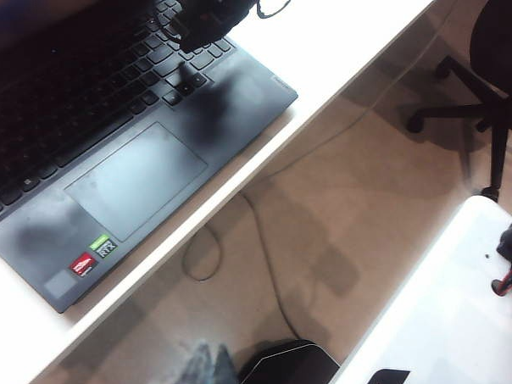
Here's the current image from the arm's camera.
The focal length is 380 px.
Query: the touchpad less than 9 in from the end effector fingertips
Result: no
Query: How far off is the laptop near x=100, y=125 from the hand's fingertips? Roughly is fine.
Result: approximately 14 in
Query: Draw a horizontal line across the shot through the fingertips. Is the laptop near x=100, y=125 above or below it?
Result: above
